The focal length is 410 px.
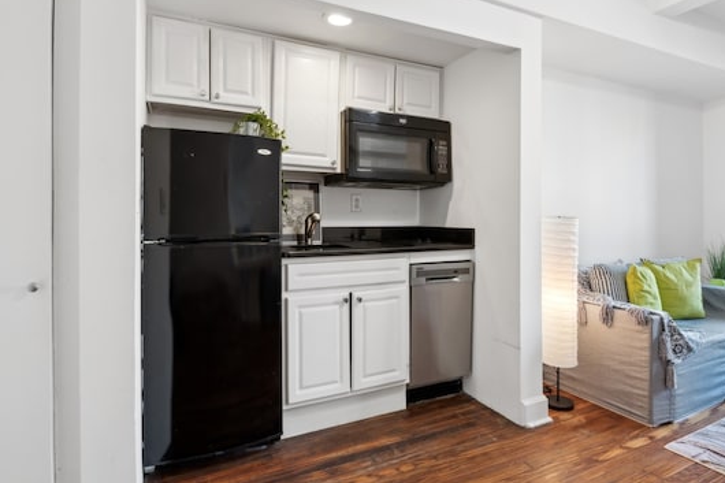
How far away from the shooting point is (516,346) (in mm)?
2325

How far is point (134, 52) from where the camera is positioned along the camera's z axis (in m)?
1.46

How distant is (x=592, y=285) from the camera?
9.28ft

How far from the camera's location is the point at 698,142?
4012 millimetres

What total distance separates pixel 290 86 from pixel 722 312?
138 inches

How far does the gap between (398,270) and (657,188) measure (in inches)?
113

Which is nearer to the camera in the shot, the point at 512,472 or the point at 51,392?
the point at 51,392

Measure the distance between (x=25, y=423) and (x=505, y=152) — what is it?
244cm

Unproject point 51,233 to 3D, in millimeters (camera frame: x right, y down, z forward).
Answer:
(-1050, -29, 1385)

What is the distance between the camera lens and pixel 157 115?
2368 millimetres

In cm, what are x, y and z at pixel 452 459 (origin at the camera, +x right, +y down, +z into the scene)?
(42, 101, 196)

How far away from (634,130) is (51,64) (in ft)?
13.4

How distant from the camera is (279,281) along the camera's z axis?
2010mm

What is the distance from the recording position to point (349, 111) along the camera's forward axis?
2536mm

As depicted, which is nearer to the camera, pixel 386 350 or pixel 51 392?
pixel 51 392

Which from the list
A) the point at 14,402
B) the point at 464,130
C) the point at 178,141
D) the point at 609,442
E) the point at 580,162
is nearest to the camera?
the point at 14,402

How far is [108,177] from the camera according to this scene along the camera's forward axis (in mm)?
1433

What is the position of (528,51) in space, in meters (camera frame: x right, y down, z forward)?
(0.91, -1.05, 2.25)

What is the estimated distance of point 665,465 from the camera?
1902mm

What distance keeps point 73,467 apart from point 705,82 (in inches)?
190

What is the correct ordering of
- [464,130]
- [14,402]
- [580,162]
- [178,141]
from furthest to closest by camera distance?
1. [580,162]
2. [464,130]
3. [178,141]
4. [14,402]

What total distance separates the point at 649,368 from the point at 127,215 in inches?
104

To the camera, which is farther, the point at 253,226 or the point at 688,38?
the point at 688,38
